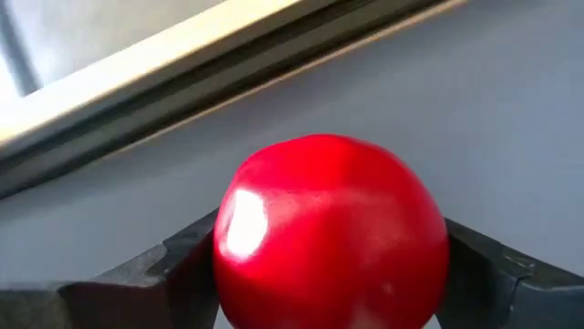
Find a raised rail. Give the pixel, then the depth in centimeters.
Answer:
(182, 82), 13.1 centimeters

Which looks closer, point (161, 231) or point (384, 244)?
point (384, 244)

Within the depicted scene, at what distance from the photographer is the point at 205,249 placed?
0.079m

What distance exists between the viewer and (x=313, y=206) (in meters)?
0.067

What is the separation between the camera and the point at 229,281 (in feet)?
0.234

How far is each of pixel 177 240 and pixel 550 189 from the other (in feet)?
0.520

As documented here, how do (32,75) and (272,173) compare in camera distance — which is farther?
(32,75)

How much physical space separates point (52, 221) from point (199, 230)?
118mm

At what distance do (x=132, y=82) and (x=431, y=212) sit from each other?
0.130m

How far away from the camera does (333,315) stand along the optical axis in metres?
0.063

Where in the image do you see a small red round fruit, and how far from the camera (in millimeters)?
(329, 228), 65 millimeters

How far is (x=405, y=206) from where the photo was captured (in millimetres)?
69

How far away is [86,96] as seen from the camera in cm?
13.5

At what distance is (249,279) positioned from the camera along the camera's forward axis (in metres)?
0.068

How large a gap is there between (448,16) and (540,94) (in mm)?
54

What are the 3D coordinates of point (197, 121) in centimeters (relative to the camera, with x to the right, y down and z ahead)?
(-4.7, -2.2, 14.2)

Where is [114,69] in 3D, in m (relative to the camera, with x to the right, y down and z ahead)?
(-0.084, -0.045, 0.136)

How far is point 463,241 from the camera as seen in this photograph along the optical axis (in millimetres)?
75
